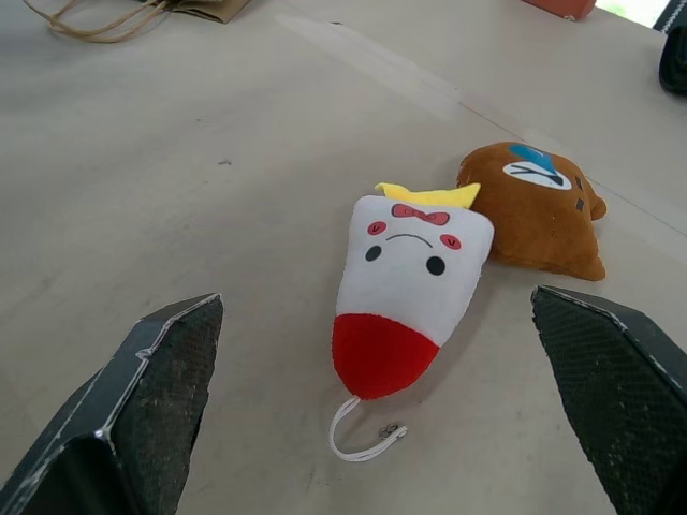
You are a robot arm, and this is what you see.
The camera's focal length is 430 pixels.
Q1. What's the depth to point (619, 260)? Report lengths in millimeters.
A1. 252 mm

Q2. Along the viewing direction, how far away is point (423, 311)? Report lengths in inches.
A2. 6.7 in

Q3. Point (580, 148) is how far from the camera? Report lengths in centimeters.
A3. 33.0 cm

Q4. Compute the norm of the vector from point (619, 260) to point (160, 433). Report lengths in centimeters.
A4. 27.2 cm

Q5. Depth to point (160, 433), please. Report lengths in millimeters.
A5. 68 mm

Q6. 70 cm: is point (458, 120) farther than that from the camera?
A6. no

